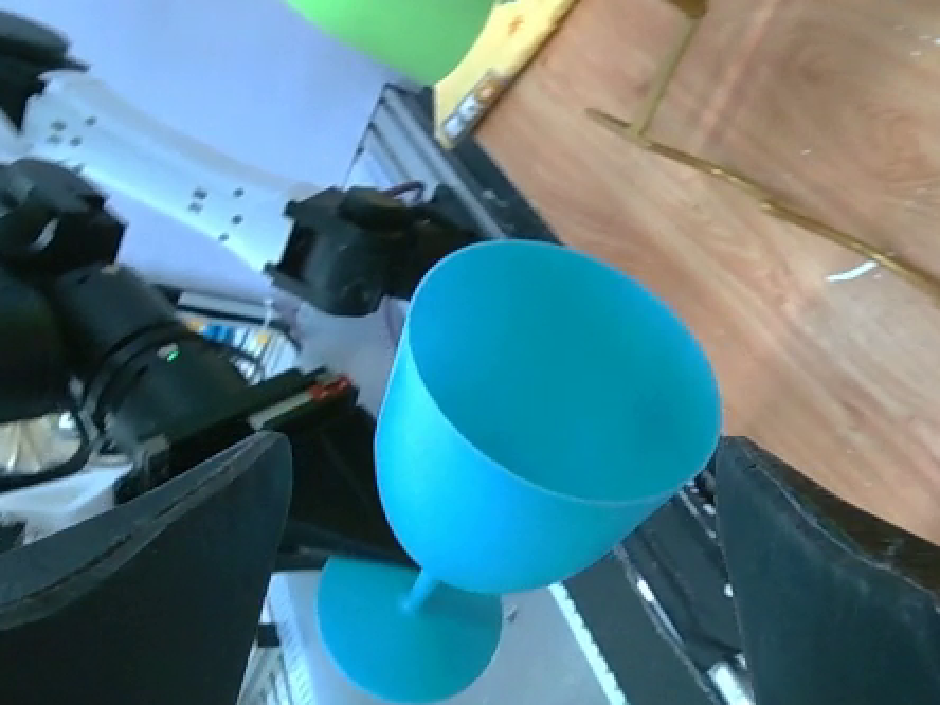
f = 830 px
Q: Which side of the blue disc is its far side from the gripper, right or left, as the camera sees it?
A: Left
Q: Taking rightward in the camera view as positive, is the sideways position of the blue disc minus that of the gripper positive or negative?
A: Negative
